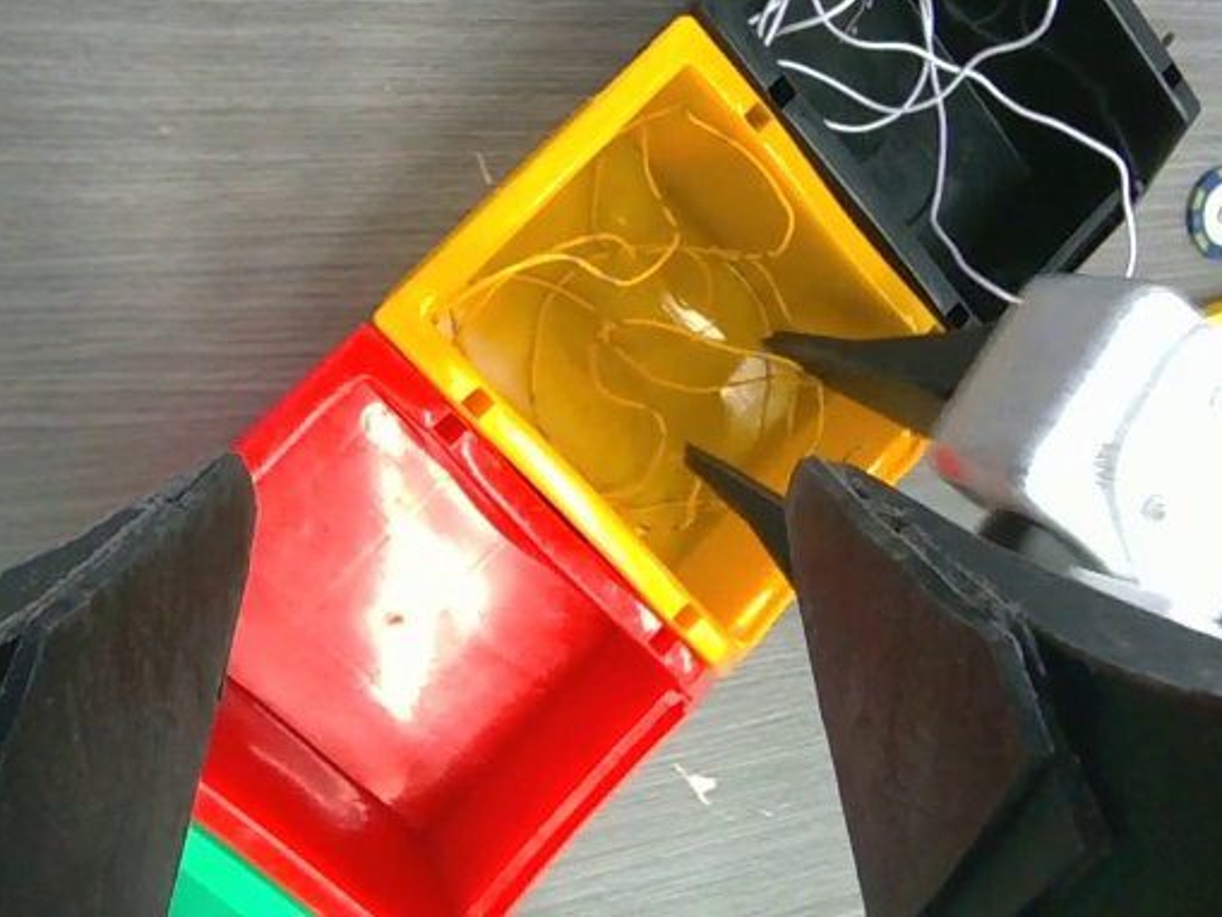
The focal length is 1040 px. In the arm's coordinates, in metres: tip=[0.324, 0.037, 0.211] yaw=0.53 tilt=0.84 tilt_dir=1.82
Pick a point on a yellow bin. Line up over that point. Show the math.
Yellow bin: pixel (663, 243)
Going straight down, the gripper lands at: (399, 381)
Error right in the image: about 0.104 m
Error up in the image: about 0.037 m
Image right, in the arm's axes = (cos(yaw), sin(yaw)) = (cos(0.53), sin(0.53)) = (0.863, 0.506)
Image up, in the arm's axes = (-sin(yaw), cos(yaw)) = (-0.506, 0.863)
Move = error right * image right + error up * image up = 0.104 * (0.863, 0.506) + 0.037 * (-0.506, 0.863) = (0.071, 0.085) m
New position = tip + move = (0.324, 0.037) + (0.071, 0.085) = (0.395, 0.122) m
Distance to move = sqrt(0.071^2 + 0.085^2) = 0.111 m
Lined up before the move (within 0.02 m)? 0.111 >= 0.02, so no
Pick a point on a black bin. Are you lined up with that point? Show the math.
Black bin: pixel (1031, 190)
Going straight down, the gripper lands at: (399, 381)
Error right in the image: about 0.255 m
Error up in the image: about 0.058 m
Image right, in the arm's axes = (cos(yaw), sin(yaw)) = (cos(0.53), sin(0.53)) = (0.863, 0.506)
Image up, in the arm's axes = (-sin(yaw), cos(yaw)) = (-0.506, 0.863)
Move = error right * image right + error up * image up = 0.255 * (0.863, 0.506) + 0.058 * (-0.506, 0.863) = (0.191, 0.179) m
New position = tip + move = (0.324, 0.037) + (0.191, 0.179) = (0.515, 0.216) m
Distance to move = sqrt(0.191^2 + 0.179^2) = 0.262 m
Lined up (within 0.02 m)? 0.262 >= 0.02, so no
